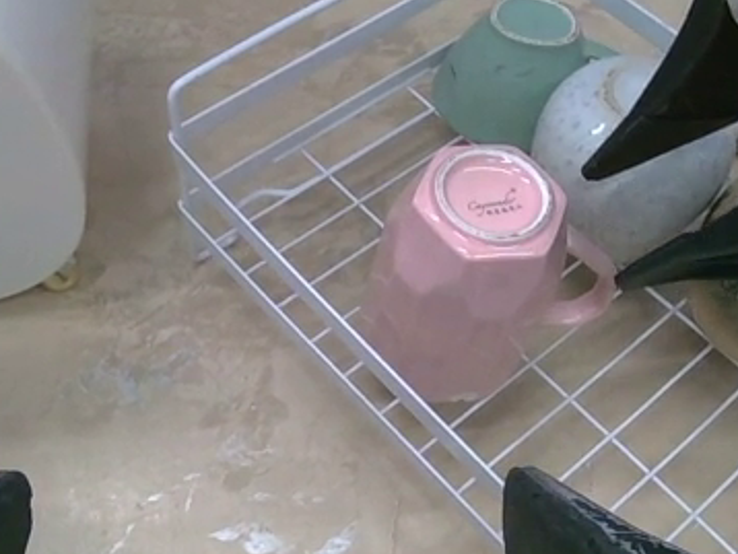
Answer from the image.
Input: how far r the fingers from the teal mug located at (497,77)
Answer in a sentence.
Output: Right now, the teal mug located at (497,77) is 366 mm from the gripper tips.
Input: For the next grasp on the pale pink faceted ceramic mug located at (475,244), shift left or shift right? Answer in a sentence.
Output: Measured against the claw, the pale pink faceted ceramic mug located at (475,244) lies right.
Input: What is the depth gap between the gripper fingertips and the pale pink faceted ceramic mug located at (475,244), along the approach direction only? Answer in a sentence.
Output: The forward distance from the fingertips along the gripper's axis to the pale pink faceted ceramic mug located at (475,244) is 157 mm.
